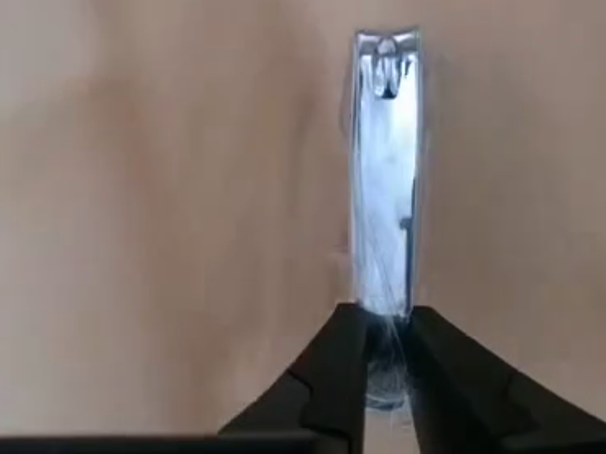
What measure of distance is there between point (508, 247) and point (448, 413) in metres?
0.057

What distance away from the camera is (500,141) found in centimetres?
11.8

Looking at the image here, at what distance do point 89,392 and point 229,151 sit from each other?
2.83 inches

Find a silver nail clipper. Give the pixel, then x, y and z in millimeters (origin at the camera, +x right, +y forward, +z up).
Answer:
(384, 191), at (17, 108, 7)

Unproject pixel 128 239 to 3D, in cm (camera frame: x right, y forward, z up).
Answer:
(-4.4, 13.6, -0.3)

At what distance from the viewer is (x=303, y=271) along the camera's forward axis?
0.416ft

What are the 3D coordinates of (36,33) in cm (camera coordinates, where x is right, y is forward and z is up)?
(-6.8, 14.1, 4.9)

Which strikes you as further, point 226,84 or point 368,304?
point 226,84

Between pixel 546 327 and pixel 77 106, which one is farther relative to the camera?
pixel 77 106

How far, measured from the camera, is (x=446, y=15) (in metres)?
0.120

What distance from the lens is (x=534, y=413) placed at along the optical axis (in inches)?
2.38

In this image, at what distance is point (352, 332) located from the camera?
0.092 m

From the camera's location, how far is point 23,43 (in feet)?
0.465

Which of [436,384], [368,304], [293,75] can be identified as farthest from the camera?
[293,75]

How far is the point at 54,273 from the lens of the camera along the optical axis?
140 millimetres

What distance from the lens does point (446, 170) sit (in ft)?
0.394

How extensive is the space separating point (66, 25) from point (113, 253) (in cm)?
5.9

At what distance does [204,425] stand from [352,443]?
0.250ft
